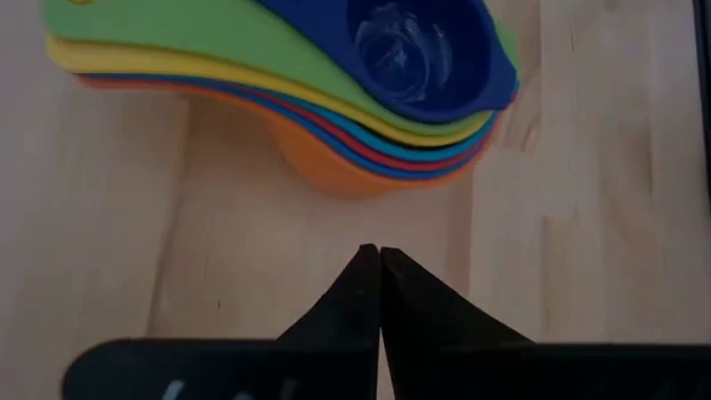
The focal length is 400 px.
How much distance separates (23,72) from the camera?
0.141m

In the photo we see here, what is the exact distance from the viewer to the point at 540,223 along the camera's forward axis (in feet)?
0.723

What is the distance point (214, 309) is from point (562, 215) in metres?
0.193

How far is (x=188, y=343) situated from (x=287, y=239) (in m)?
0.133

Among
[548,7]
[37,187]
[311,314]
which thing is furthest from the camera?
[548,7]

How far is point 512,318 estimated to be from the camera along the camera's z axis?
0.665 feet

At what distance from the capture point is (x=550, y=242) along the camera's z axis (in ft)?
0.724

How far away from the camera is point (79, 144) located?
0.473 feet

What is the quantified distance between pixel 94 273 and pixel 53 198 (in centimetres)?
3.1

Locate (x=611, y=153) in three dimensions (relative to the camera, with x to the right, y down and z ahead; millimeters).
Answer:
(163, -30, 252)

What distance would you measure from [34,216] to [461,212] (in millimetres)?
180

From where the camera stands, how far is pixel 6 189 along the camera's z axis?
134 mm

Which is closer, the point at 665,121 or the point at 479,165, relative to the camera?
the point at 479,165

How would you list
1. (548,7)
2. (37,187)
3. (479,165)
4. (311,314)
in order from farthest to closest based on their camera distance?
(548,7)
(479,165)
(37,187)
(311,314)

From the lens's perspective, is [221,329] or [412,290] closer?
[412,290]

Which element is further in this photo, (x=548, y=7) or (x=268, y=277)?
(x=548, y=7)

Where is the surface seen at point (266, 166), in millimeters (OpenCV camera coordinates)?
(-38, -14, 169)

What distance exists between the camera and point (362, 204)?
7.19 inches

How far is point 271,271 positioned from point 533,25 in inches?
8.56

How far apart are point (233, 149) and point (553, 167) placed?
0.179 m

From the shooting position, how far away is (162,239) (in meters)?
0.149

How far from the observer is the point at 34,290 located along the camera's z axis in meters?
0.132

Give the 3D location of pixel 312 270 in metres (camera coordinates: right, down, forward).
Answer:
(-0.018, 0.030, 0.169)
